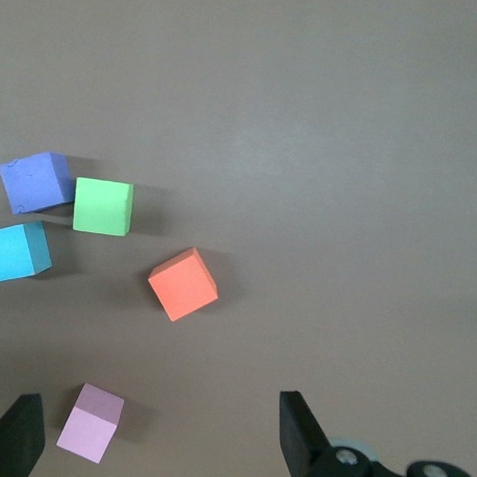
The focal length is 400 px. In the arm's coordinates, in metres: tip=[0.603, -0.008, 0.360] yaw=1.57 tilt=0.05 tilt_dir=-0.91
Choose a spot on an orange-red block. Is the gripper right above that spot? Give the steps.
Orange-red block: pixel (182, 283)
Spot straight below the gripper: (187, 264)
Error right in the picture ≈ -0.006 m
Error up in the picture ≈ -0.023 m
Picture right, in the arm's axes = (cos(yaw), sin(yaw)) = (cos(1.57), sin(1.57)) = (0.001, 1.000)
Picture up, in the arm's axes = (-sin(yaw), cos(yaw)) = (-1.000, 0.001)
Move = error right × picture right + error up × picture up = -0.006 × (0.001, 1.000) + (-0.023) × (-1.000, 0.001) = (0.023, -0.006) m
New position = tip + move = (0.603, -0.008) + (0.023, -0.006) = (0.626, -0.014) m
Length of the move = √(0.023² + (-0.006)²) = 0.024 m
Lined up (within 0.02 m)? 0.024 ≥ 0.02, so no
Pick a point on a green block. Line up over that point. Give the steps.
Green block: pixel (104, 202)
Spot straight below the gripper: (187, 264)
Error right in the picture ≈ -0.092 m
Error up in the picture ≈ 0.072 m
Picture right, in the arm's axes = (cos(yaw), sin(yaw)) = (cos(1.57), sin(1.57)) = (0.001, 1.000)
Picture up, in the arm's axes = (-sin(yaw), cos(yaw)) = (-1.000, 0.001)
Move = error right × picture right + error up × picture up = -0.092 × (0.001, 1.000) + 0.072 × (-1.000, 0.001) = (-0.072, -0.092) m
New position = tip + move = (0.603, -0.008) + (-0.072, -0.092) = (0.531, -0.100) m
Length of the move = √((-0.072)² + (-0.092)²) = 0.117 m
Lined up already (within 0.02 m)? 0.117 ≥ 0.02, so no
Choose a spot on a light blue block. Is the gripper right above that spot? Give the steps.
Light blue block: pixel (14, 252)
Spot straight below the gripper: (187, 264)
Error right in the picture ≈ -0.201 m
Error up in the picture ≈ 0.016 m
Picture right, in the arm's axes = (cos(yaw), sin(yaw)) = (cos(1.57), sin(1.57)) = (0.001, 1.000)
Picture up, in the arm's axes = (-sin(yaw), cos(yaw)) = (-1.000, 0.001)
Move = error right × picture right + error up × picture up = -0.201 × (0.001, 1.000) + 0.016 × (-1.000, 0.001) = (-0.016, -0.201) m
New position = tip + move = (0.603, -0.008) + (-0.016, -0.201) = (0.587, -0.209) m
Length of the move = √((-0.016)² + (-0.201)²) = 0.202 m
Lined up (within 0.02 m)? 0.202 ≥ 0.02, so no
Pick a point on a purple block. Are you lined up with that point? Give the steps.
Purple block: pixel (39, 182)
Spot straight below the gripper: (187, 264)
Error right in the picture ≈ -0.166 m
Error up in the picture ≈ 0.095 m
Picture right, in the arm's axes = (cos(yaw), sin(yaw)) = (cos(1.57), sin(1.57)) = (0.001, 1.000)
Picture up, in the arm's axes = (-sin(yaw), cos(yaw)) = (-1.000, 0.001)
Move = error right × picture right + error up × picture up = -0.166 × (0.001, 1.000) + 0.095 × (-1.000, 0.001) = (-0.095, -0.166) m
New position = tip + move = (0.603, -0.008) + (-0.095, -0.166) = (0.508, -0.174) m
Length of the move = √((-0.095)² + (-0.166)²) = 0.191 m
Lined up (within 0.02 m)? 0.191 ≥ 0.02, so no
